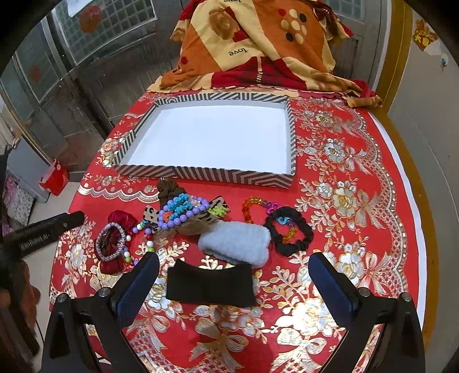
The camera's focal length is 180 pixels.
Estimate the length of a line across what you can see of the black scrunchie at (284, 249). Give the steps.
True size ≈ 6.3 cm
Edge pixels: (278, 208), (299, 251)
Size in the image = √((299 - 278)² + (251 - 208)²) = 48 px
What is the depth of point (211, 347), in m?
0.168
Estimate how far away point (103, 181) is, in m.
0.317
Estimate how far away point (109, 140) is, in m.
0.371
